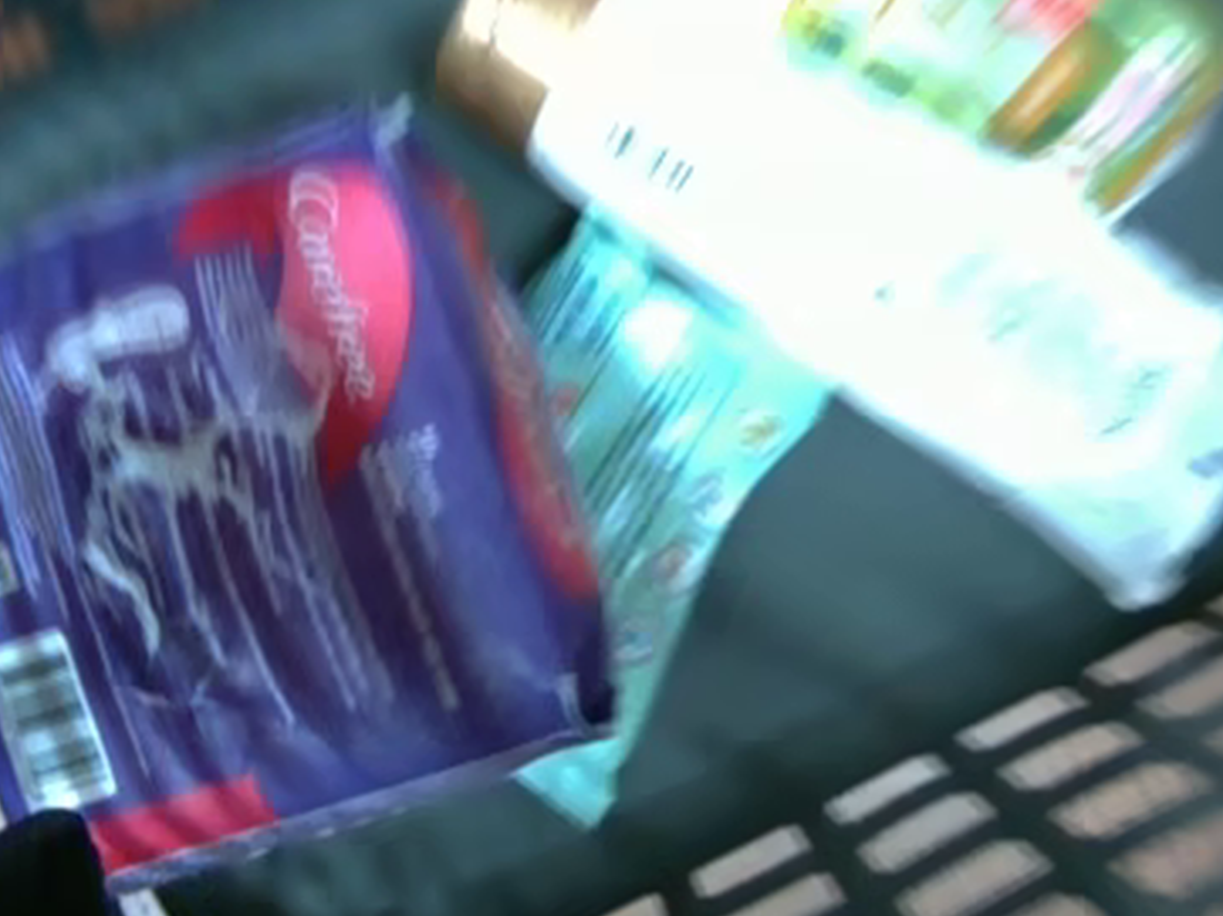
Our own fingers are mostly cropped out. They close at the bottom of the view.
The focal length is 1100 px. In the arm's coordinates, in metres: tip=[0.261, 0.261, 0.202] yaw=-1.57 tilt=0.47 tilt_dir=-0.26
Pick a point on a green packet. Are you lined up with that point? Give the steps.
Green packet: pixel (687, 403)
Where the gripper would land: (577, 663)
Gap right in the image ≈ 0.028 m
Gap up in the image ≈ 0.052 m
Image right, in the arm's axes = (cos(yaw), sin(yaw)) = (cos(-1.57), sin(-1.57)) = (0.001, -1.000)
Image up, in the arm's axes = (-sin(yaw), cos(yaw)) = (1.000, 0.001)
Move = gap right · image right + gap up · image up = 0.028 · (0.001, -1.000) + 0.052 · (1.000, 0.001) = (0.052, -0.028) m
Goal = tip + move = (0.261, 0.261) + (0.052, -0.028) = (0.313, 0.233) m
Distance to move = √(0.052² + (-0.028)²) = 0.059 m
Lined up (within 0.02 m)? 0.059 ≥ 0.02, so no
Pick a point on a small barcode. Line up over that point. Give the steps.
Small barcode: pixel (55, 741)
Where the gripper would land: (577, 663)
Gap right in the image ≈ -0.097 m
Gap up in the image ≈ -0.016 m
Image right, in the arm's axes = (cos(yaw), sin(yaw)) = (cos(-1.57), sin(-1.57)) = (0.001, -1.000)
Image up, in the arm's axes = (-sin(yaw), cos(yaw)) = (1.000, 0.001)
Move = gap right · image right + gap up · image up = -0.097 · (0.001, -1.000) + (-0.016) · (1.000, 0.001) = (-0.016, 0.097) m
Goal = tip + move = (0.261, 0.261) + (-0.016, 0.097) = (0.245, 0.358) m
Distance to move = √((-0.016)² + 0.097²) = 0.098 m
Already lined up (within 0.02 m)? 0.098 ≥ 0.02, so no
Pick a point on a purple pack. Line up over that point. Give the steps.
Purple pack: pixel (204, 400)
Where the gripper would land: (577, 663)
Gap right in the image ≈ -0.068 m
Gap up in the image ≈ 0.048 m
Image right, in the arm's axes = (cos(yaw), sin(yaw)) = (cos(-1.57), sin(-1.57)) = (0.001, -1.000)
Image up, in the arm's axes = (-sin(yaw), cos(yaw)) = (1.000, 0.001)
Move = gap right · image right + gap up · image up = -0.068 · (0.001, -1.000) + 0.048 · (1.000, 0.001) = (0.048, 0.068) m
Goal = tip + move = (0.261, 0.261) + (0.048, 0.068) = (0.309, 0.329) m
Distance to move = √(0.048² + 0.068²) = 0.083 m
Already lined up (within 0.02 m)? 0.083 ≥ 0.02, so no
